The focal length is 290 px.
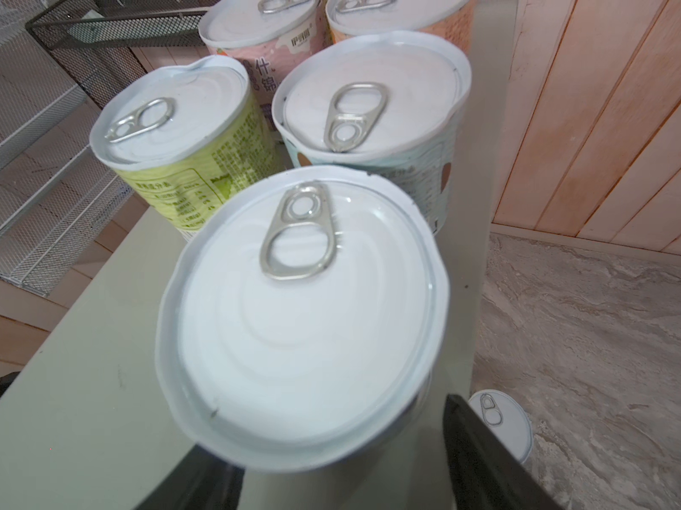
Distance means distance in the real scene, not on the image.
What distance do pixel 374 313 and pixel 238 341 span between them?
0.03 m

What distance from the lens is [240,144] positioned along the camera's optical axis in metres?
0.13

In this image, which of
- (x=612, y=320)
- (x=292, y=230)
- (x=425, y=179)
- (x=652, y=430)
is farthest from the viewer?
(x=612, y=320)

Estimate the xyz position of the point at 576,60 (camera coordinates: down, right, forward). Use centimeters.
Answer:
(-21.2, 27.5, 32.5)

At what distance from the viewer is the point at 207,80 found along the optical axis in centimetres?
13.9

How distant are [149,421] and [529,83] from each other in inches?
19.14

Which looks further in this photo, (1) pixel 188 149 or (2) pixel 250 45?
(2) pixel 250 45

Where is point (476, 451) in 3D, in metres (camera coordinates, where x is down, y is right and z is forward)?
(0.046, 0.034, 0.072)

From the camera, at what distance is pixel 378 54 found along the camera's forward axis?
4.68 inches

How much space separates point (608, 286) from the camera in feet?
1.45

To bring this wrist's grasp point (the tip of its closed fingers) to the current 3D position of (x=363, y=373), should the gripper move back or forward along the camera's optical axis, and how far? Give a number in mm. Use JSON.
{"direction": "back", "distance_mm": 36}

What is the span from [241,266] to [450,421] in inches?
3.08

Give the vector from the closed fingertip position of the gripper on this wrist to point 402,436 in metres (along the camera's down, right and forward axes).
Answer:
(0.013, 0.023, 0.010)

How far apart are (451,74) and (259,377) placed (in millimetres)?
111

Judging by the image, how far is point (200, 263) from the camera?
0.08 meters

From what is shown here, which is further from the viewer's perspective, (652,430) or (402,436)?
(652,430)

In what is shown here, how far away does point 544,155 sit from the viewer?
425 mm

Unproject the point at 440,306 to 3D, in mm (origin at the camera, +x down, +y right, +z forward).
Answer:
(10, 21, 61)

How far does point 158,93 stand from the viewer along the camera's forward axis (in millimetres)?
140

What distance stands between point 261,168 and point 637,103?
45.9 cm

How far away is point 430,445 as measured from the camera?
0.10 m

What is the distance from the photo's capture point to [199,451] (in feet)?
0.23

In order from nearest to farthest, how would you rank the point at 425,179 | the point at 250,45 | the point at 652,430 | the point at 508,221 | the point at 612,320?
the point at 425,179 < the point at 250,45 < the point at 652,430 < the point at 612,320 < the point at 508,221

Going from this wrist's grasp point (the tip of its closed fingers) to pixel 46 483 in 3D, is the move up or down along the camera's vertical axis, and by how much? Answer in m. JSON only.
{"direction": "down", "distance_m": 0.040}

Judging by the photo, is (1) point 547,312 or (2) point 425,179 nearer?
(2) point 425,179

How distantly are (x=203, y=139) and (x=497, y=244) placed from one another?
524 mm

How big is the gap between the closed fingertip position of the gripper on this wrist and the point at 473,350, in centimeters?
5.8
